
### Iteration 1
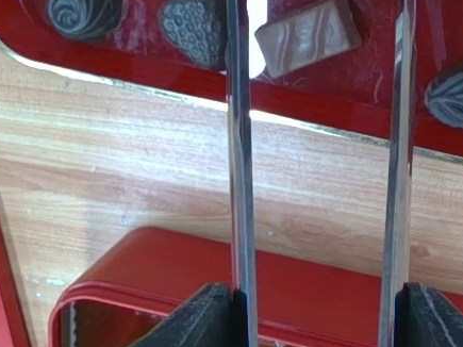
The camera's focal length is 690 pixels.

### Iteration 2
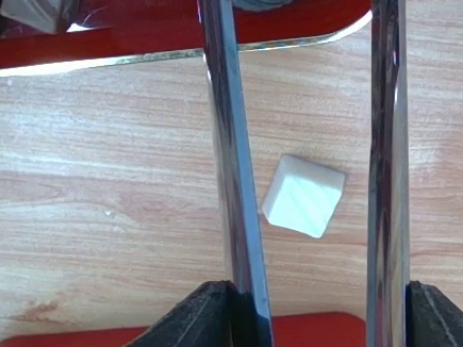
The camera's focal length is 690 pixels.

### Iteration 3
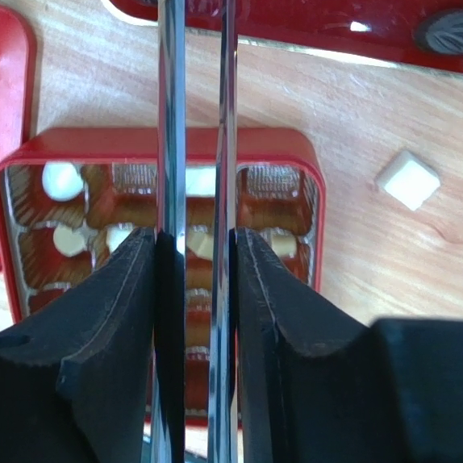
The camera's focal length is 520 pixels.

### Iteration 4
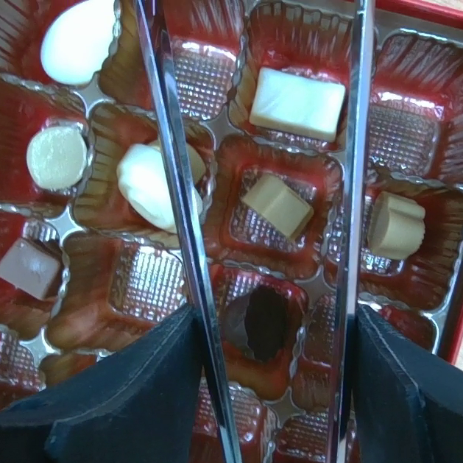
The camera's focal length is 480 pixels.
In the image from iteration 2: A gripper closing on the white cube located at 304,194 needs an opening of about 2.8 centimeters.
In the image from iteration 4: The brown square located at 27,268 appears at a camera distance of 17.1 centimeters.
